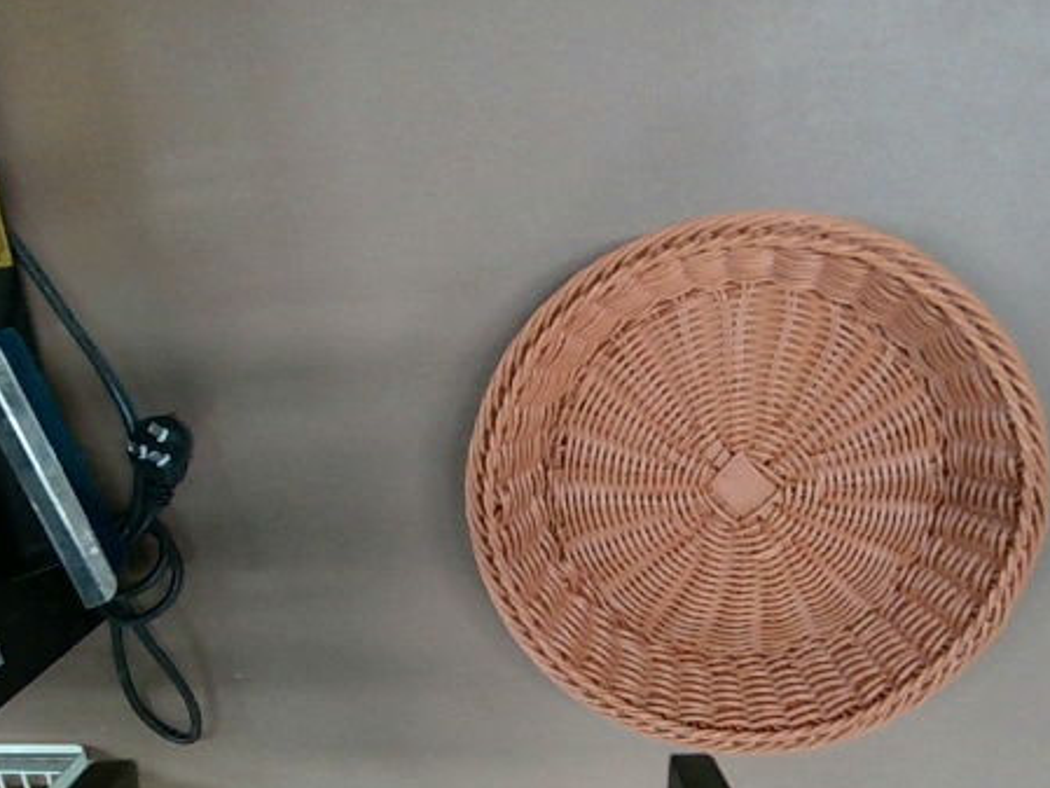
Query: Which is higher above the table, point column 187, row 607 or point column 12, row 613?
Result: Point column 12, row 613.
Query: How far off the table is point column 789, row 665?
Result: 26 mm.
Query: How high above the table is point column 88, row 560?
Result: 97 mm.
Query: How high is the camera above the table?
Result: 504 mm.
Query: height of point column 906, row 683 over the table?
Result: 55 mm.
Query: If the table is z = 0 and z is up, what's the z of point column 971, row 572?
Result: 40 mm.
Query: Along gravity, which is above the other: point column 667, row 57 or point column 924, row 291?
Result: Point column 924, row 291.
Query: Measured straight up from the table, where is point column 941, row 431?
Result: 16 mm.
